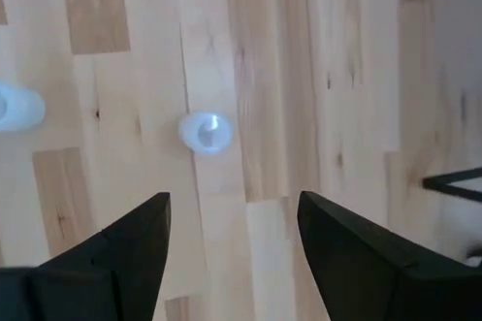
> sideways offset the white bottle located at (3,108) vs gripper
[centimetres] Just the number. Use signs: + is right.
-13.8
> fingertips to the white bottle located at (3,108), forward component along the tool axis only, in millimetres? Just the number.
97
